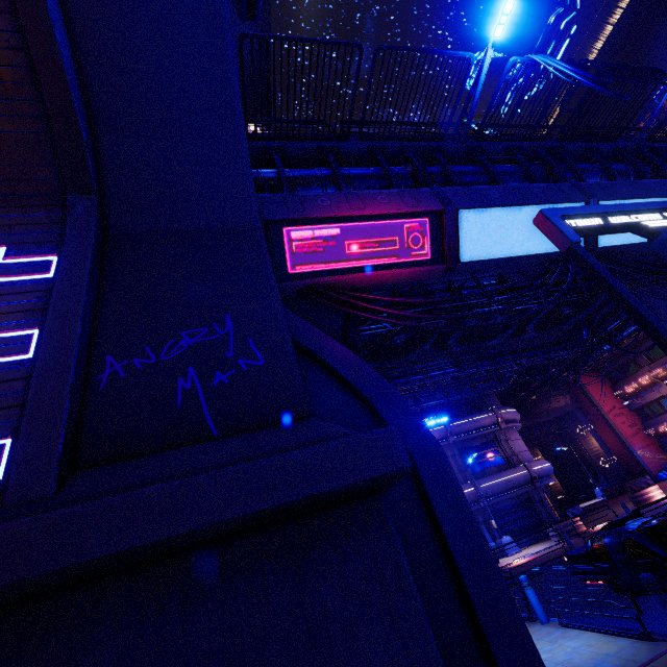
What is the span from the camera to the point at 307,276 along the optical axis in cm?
788

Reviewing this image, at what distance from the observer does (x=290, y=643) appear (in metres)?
2.60

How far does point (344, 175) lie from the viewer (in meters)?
9.12

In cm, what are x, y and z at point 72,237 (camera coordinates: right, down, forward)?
(-393, -145, 502)

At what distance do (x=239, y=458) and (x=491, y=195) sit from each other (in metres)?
9.46

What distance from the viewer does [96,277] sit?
4867 millimetres

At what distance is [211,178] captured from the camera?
6156mm

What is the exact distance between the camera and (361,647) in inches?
104

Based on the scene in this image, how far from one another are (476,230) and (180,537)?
30.5 feet

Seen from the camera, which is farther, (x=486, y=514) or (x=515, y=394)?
(x=515, y=394)

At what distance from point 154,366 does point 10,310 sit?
2.11 meters

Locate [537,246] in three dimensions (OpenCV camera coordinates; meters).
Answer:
(5.94, -2.54, 9.73)

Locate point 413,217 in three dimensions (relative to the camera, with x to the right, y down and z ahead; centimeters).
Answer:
(202, -294, 845)

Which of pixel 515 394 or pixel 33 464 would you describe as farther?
pixel 515 394

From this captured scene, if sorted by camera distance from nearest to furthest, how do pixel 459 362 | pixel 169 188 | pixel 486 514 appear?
1. pixel 169 188
2. pixel 459 362
3. pixel 486 514

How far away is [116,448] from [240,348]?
1.79m

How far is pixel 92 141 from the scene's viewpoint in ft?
18.4

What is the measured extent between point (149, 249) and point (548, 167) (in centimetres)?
1224

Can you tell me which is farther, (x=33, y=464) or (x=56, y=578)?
(x=33, y=464)

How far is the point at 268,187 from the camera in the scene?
27.8ft

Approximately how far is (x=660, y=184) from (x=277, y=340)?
14.4m

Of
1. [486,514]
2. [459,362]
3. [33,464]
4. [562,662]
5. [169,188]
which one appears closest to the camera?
[33,464]

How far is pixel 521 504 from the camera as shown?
24938 millimetres
